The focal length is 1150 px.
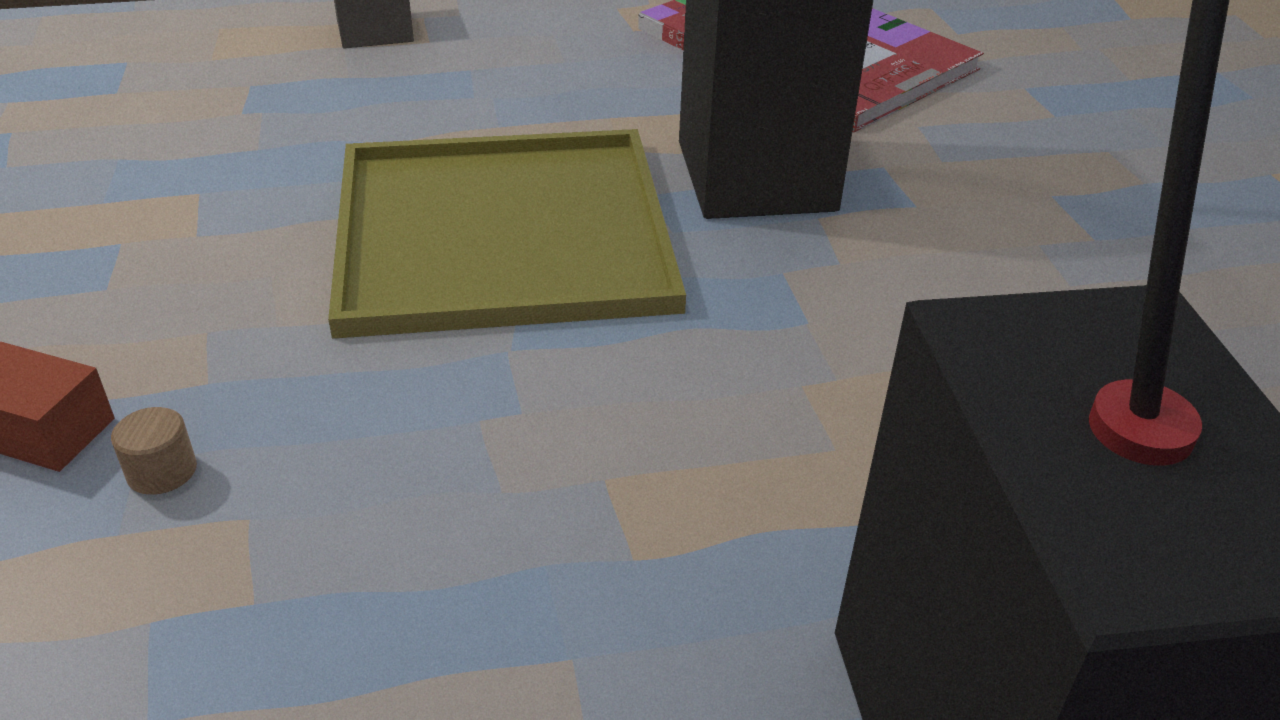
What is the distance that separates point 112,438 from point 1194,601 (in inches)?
13.78

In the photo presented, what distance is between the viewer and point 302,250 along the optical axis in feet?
1.76

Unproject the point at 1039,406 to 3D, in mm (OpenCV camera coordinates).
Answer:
(89, 10, 256)

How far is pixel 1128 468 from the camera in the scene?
24.1cm

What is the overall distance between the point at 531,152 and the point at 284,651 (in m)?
0.32

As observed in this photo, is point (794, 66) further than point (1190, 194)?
Yes

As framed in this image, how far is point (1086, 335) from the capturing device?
0.905 feet

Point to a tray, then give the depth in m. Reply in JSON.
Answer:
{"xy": [499, 234], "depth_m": 0.546}

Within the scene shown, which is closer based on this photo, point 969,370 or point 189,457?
point 969,370

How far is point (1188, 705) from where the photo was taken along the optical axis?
22.5 cm

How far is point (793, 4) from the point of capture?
498 mm

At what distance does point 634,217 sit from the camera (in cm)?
56.0

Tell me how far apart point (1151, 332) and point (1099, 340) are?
0.124 feet

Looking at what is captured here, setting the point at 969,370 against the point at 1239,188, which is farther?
the point at 1239,188

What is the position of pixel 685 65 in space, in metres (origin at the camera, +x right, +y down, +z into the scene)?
(0.023, -0.150, 0.583)

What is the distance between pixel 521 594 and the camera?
386 millimetres

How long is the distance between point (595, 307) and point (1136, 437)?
287mm

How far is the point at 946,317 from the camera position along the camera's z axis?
0.918 feet
